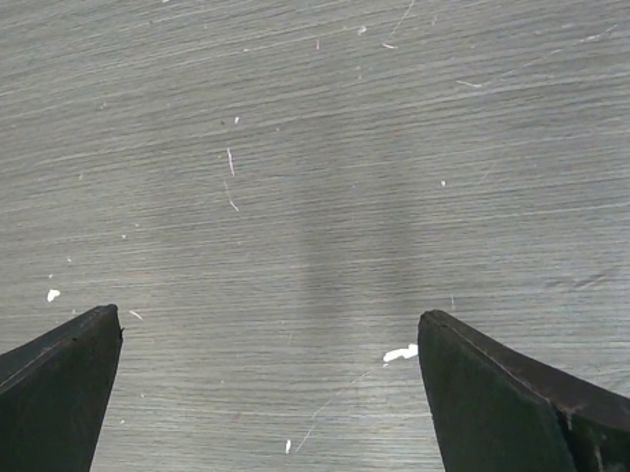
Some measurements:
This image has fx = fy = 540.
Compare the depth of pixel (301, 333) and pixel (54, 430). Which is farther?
Pixel (301, 333)
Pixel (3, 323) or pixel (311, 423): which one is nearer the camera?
Pixel (311, 423)
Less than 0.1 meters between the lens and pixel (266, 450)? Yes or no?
No
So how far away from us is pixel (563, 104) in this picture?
0.281 meters
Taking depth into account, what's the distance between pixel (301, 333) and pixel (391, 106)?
0.136 meters
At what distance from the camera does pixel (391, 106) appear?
0.300 meters
